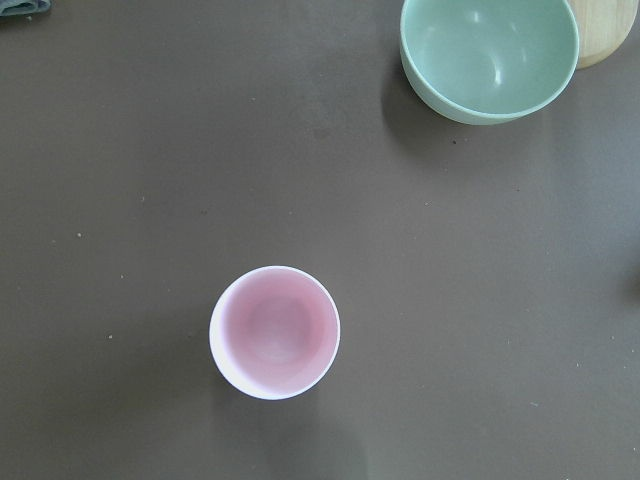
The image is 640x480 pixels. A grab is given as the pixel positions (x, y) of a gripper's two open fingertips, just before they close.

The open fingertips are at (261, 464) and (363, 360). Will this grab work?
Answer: No

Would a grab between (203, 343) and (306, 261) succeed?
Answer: Yes

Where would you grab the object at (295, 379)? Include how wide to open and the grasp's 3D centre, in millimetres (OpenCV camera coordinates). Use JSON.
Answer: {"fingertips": [[223, 286], [331, 372]], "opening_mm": 90, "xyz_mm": [-29, 59, 300]}

